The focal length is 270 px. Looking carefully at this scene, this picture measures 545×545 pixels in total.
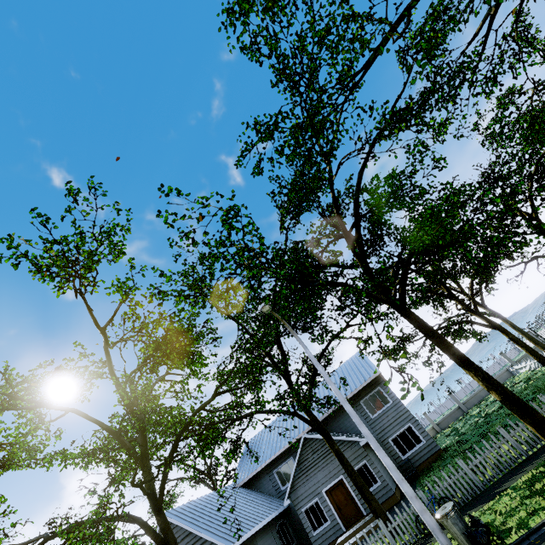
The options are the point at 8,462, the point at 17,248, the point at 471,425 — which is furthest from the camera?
the point at 471,425

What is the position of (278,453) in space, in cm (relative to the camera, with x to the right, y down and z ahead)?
(44, 1452, 2186)

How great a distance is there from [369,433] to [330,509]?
12497mm

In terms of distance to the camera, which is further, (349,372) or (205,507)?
(349,372)

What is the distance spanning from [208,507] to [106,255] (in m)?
17.8

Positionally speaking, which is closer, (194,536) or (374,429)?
(194,536)

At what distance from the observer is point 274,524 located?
18656 millimetres

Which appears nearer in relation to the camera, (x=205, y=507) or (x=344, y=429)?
(x=205, y=507)

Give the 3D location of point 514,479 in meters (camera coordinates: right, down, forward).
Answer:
(8.13, 6.96, 9.14)

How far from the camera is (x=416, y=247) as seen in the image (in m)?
8.93

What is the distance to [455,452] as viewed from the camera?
16516 millimetres

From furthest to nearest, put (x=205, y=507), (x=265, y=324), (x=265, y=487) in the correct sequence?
(x=265, y=487)
(x=205, y=507)
(x=265, y=324)

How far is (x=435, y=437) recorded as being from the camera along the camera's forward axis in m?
26.8

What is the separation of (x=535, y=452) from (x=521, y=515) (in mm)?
3670

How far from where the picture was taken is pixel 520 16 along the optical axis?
18.4 metres

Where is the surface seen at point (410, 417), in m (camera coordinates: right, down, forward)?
(10.00, 10.56, 19.81)

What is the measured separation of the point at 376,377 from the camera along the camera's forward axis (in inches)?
856

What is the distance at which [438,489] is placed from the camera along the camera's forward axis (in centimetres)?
1062

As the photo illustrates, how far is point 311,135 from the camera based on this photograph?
7926 mm

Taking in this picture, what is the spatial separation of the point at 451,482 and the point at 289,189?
12.6 metres

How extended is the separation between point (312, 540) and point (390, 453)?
24.3ft

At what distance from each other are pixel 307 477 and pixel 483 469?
11.6m

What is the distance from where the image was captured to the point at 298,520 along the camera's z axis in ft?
65.6
